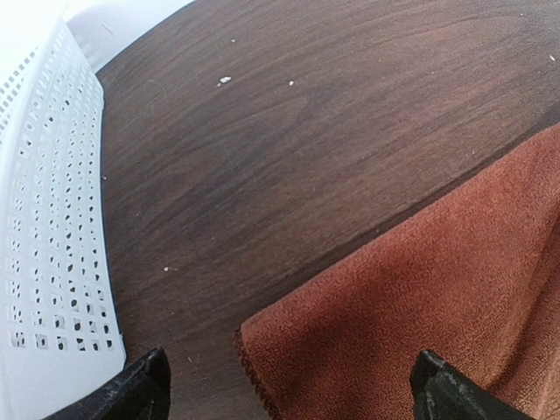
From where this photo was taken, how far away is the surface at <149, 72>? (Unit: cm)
~23.9 cm.
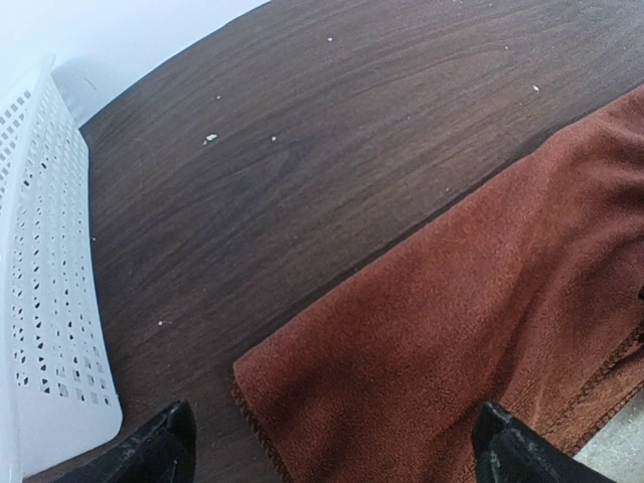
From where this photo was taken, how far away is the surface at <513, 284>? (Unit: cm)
~14.6 cm.
